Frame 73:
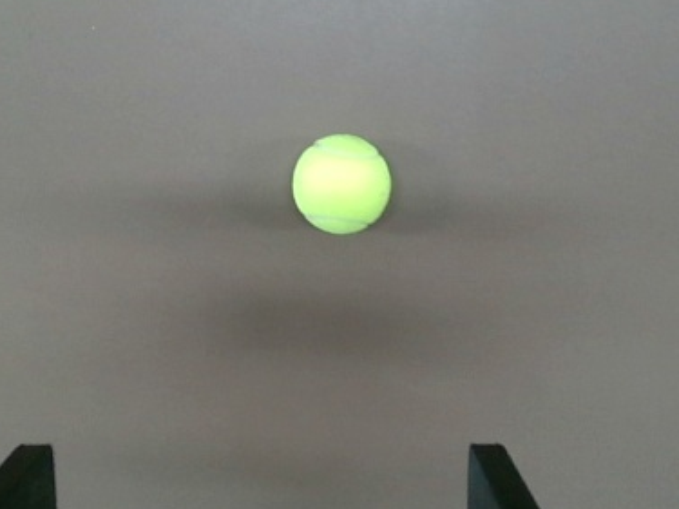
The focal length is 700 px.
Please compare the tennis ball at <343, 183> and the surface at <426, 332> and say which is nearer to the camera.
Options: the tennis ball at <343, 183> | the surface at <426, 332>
the tennis ball at <343, 183>
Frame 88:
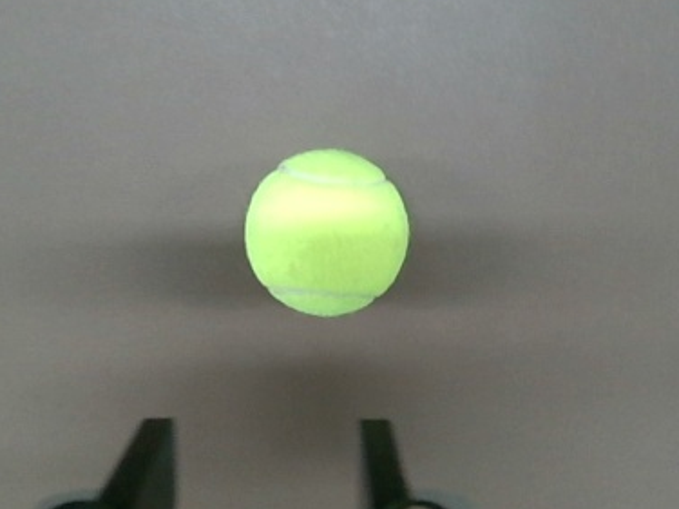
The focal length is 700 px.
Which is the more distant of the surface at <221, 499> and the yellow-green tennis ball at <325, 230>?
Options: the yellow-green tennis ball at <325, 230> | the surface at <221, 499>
the surface at <221, 499>
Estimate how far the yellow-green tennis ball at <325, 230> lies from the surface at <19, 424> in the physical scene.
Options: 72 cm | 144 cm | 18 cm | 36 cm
18 cm
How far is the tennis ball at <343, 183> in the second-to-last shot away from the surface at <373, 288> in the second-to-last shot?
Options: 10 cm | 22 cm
10 cm
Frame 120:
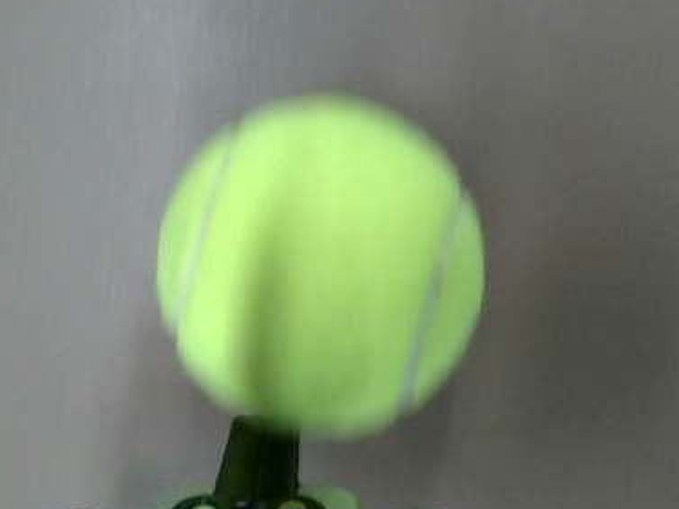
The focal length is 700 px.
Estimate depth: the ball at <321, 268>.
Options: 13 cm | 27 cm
13 cm
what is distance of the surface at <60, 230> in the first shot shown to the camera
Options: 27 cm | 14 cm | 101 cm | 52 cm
52 cm
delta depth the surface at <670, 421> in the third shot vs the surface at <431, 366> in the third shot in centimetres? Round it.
5 cm
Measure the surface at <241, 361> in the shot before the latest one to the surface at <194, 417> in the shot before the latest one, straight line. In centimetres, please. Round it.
4 cm
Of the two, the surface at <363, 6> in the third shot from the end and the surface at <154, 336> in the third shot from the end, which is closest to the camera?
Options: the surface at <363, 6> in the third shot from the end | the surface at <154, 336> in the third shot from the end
the surface at <363, 6> in the third shot from the end
